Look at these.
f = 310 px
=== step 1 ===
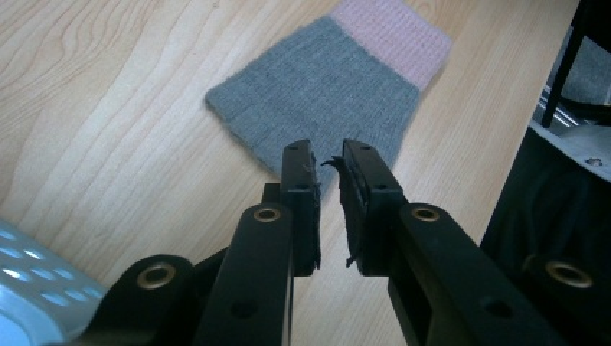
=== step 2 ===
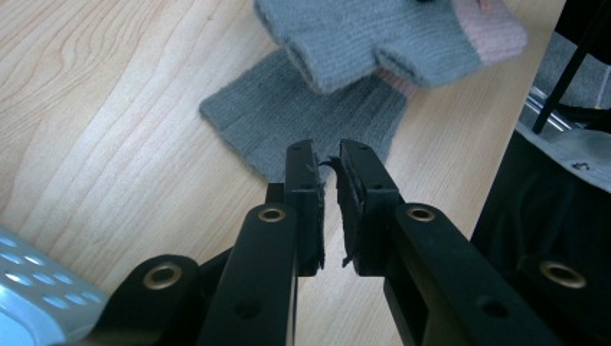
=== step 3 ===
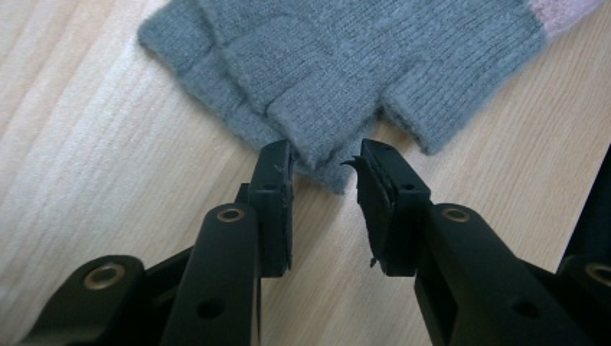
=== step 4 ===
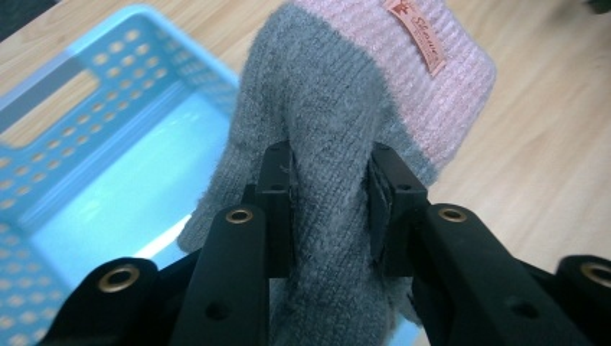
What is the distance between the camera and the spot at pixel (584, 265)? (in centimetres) The spot at pixel (584, 265) sits about 6.1 centimetres away.
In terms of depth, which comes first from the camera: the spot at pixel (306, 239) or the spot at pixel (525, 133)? Going with the spot at pixel (306, 239).
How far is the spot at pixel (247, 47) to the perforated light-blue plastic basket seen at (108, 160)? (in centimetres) Around 17.6 centimetres, point to point.
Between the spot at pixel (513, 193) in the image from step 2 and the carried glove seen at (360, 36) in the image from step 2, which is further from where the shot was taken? The spot at pixel (513, 193) in the image from step 2 is more distant.
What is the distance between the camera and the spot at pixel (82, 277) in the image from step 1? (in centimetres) About 14.2 centimetres.
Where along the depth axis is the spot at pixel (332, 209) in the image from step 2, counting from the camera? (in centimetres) Estimated at 19.5 centimetres.
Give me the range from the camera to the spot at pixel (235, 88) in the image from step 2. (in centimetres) 20.0 centimetres, roughly.
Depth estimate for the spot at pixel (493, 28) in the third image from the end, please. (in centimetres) The camera is 16.9 centimetres from the spot at pixel (493, 28) in the third image from the end.
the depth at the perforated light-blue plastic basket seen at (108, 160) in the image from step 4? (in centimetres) That's 28.7 centimetres.
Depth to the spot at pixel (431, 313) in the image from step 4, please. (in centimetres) About 6.8 centimetres.
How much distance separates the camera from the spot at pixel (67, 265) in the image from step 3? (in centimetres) 10.6 centimetres or so.
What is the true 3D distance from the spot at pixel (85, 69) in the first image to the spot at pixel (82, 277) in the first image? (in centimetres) I'd say 11.7 centimetres.
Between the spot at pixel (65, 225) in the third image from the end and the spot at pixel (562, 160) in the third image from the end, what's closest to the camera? The spot at pixel (65, 225) in the third image from the end.
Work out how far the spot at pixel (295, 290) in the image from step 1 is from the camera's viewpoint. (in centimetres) It's 17.1 centimetres away.
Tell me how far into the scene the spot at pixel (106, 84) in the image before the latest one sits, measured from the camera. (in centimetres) Roughly 11.1 centimetres.
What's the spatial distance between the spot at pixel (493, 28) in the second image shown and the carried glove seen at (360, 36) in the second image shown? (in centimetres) 9.0 centimetres or so.
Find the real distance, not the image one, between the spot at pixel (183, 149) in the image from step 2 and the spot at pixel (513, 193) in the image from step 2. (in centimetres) It's about 25.2 centimetres.
